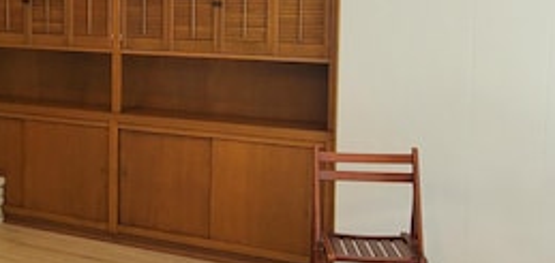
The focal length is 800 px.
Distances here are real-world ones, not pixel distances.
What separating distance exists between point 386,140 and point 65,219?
6.22 ft

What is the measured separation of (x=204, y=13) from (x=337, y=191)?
1.11m

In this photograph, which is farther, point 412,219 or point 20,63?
point 20,63

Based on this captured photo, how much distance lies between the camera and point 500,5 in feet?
11.9

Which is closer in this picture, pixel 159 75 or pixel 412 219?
pixel 412 219

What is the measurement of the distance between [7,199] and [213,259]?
134cm

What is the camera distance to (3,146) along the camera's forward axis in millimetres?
4629

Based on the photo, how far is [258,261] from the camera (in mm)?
4244

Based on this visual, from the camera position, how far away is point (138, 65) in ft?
15.4

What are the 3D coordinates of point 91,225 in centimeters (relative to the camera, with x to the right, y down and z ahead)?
(-106, 54, 452)

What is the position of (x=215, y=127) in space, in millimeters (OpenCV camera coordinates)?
(-324, -22, 4189)

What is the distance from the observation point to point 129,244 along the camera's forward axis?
447cm

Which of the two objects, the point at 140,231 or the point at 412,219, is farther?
the point at 140,231

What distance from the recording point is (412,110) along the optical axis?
3.83 metres

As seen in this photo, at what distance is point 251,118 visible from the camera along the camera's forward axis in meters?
4.39

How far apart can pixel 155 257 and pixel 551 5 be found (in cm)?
226

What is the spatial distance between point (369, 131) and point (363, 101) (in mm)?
143

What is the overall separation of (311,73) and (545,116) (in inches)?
47.2

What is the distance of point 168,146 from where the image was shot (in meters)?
4.32

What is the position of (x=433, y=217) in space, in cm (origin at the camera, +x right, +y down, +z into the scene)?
(68, 38, 386)

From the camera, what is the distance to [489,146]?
12.2 ft
